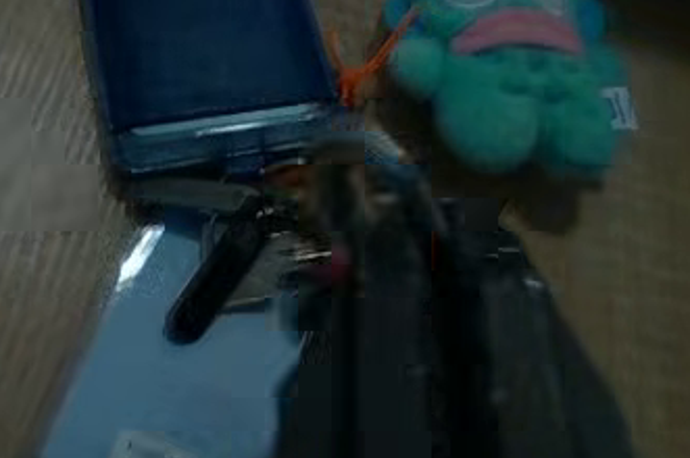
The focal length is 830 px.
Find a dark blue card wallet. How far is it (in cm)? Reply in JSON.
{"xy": [199, 28], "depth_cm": 24.8}
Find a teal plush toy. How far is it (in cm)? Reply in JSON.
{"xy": [499, 48], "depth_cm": 26.0}
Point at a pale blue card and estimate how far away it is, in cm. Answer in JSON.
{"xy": [182, 392], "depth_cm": 21.2}
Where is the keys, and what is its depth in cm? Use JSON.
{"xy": [247, 238], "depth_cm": 22.6}
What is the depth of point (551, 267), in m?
0.273
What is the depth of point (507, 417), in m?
0.071
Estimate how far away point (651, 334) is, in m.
0.275
